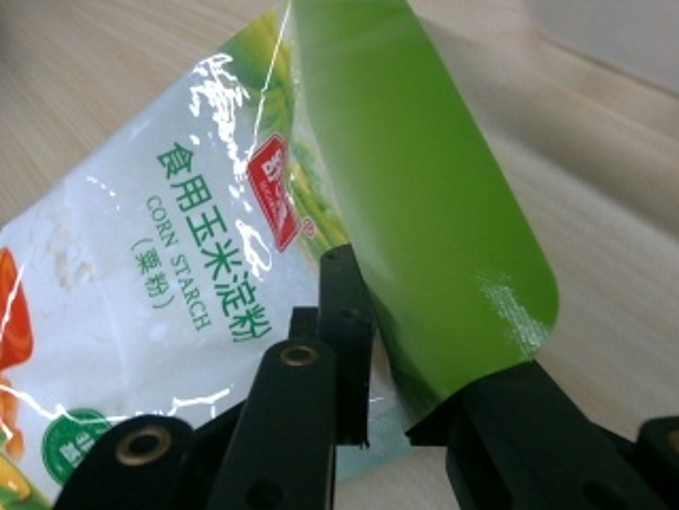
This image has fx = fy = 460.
- Checking: how far is the point at <245, 453> from my camera right now (inches)? Return JSON.
- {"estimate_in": 2.1}
- Report the depth value at the point at <561, 232>. Answer in inches. Return JSON.
- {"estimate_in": 5.1}
- Depth to the point at <503, 94>, please. Answer in inches. Return JSON.
- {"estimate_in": 5.7}
- What's farther from the viewpoint: the point at <637, 338> or the point at <32, 77>? Return JSON.
- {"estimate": "point at <32, 77>"}
- Need depth of the point at <656, 296> from the camera. Answer in inches. Return JSON.
- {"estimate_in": 4.5}
- Quick one: depth of the point at <293, 472> (inches)? Return JSON.
- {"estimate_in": 2.0}
- The point at <637, 338> is how far from the point at <245, 453> (inches)? Return JSON.
- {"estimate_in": 4.1}
- What's the straight distance from the point at <293, 472> over to the point at <561, 232> (inches)? Return JSON.
- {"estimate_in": 4.2}
